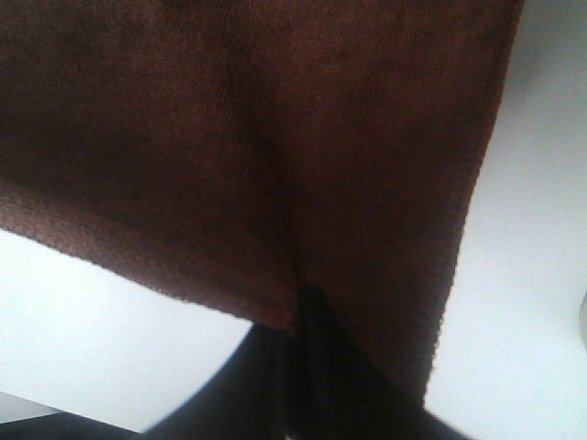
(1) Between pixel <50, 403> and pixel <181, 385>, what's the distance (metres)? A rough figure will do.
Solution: Estimated: 0.09m.
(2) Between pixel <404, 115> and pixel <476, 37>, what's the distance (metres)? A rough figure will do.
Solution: Estimated: 0.03m.
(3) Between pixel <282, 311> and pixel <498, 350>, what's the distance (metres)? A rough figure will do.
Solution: Estimated: 0.14m.
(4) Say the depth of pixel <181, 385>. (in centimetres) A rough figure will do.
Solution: 25cm.
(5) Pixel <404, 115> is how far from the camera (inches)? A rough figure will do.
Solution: Estimated at 6in.
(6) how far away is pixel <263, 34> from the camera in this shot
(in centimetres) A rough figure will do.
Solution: 15cm.
